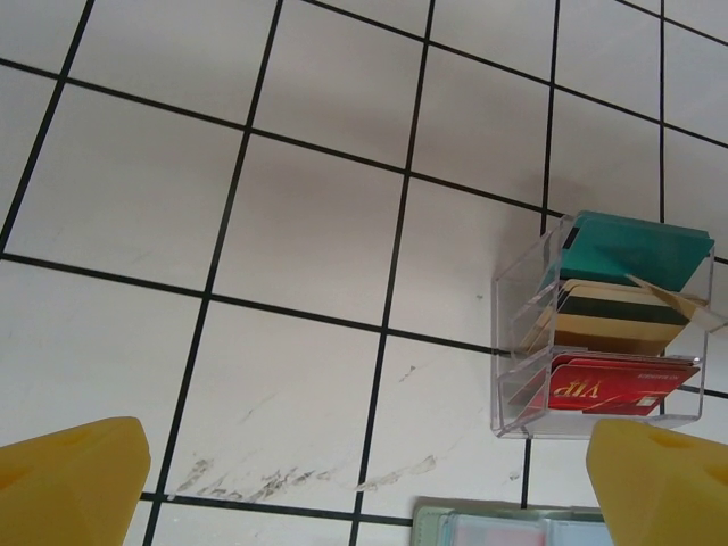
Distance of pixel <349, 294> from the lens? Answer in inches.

10.2

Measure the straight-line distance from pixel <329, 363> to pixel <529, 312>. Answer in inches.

4.5

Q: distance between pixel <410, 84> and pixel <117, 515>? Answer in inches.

11.1

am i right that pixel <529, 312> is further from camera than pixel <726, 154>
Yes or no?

No.

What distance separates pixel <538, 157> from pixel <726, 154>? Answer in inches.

7.0

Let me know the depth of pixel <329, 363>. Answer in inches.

9.7

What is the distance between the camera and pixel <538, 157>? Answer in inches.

12.2

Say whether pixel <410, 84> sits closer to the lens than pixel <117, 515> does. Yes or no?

No.

